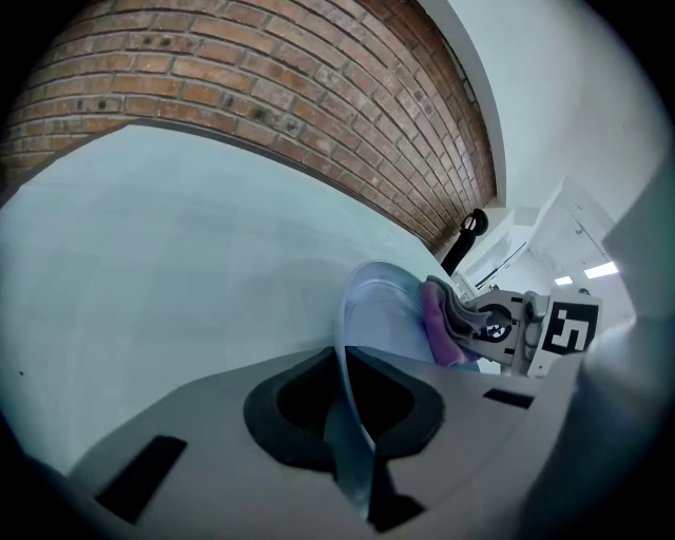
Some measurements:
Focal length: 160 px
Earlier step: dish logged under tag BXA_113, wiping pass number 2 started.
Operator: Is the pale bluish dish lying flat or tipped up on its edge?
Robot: Tipped up on its edge.
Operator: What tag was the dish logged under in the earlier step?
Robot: BXA_113
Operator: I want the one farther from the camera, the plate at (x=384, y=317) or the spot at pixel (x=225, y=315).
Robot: The plate at (x=384, y=317)
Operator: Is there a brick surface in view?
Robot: Yes, there is.
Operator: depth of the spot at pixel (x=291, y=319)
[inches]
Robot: About 4.8 inches
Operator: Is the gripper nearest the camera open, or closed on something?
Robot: Closed on a pale dish.
